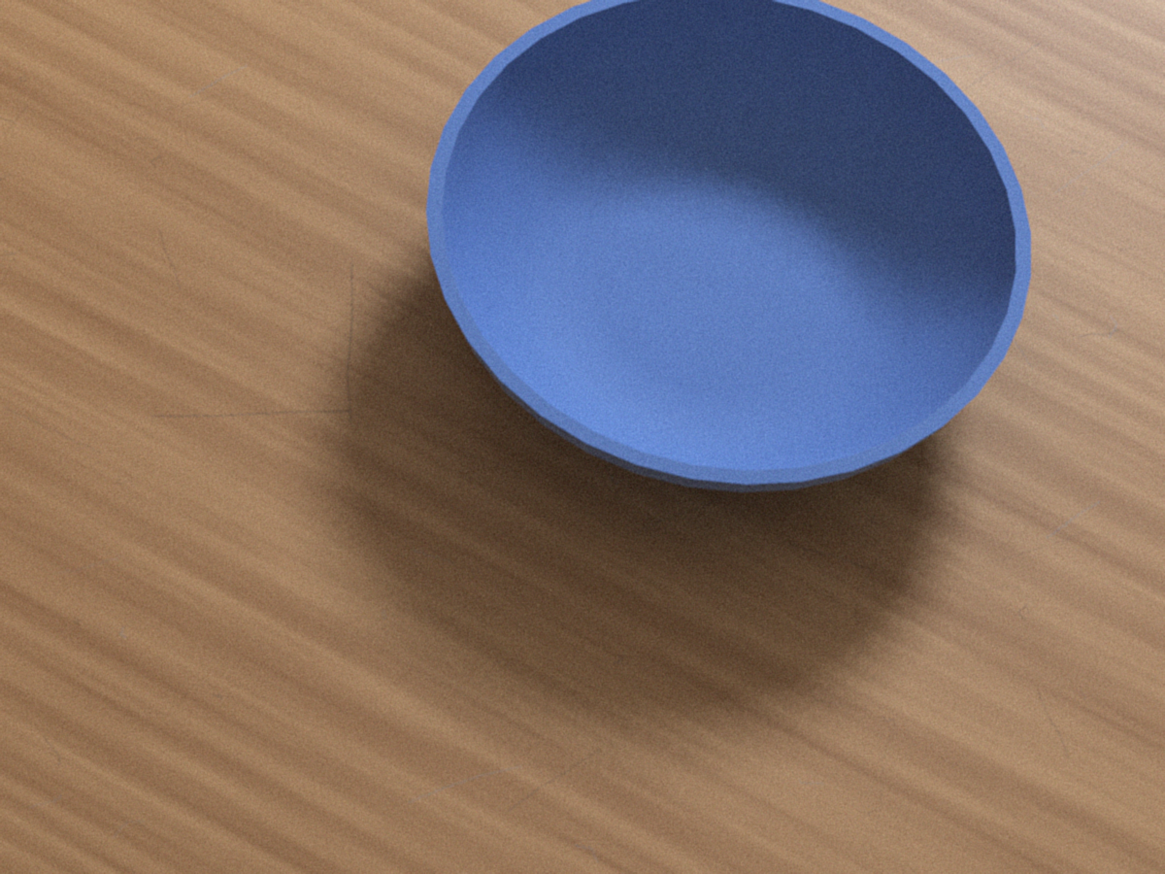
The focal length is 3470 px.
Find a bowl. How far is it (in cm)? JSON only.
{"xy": [728, 238], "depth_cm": 69.4}
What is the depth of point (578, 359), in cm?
67.5
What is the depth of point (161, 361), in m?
0.67
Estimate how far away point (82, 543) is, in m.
0.65
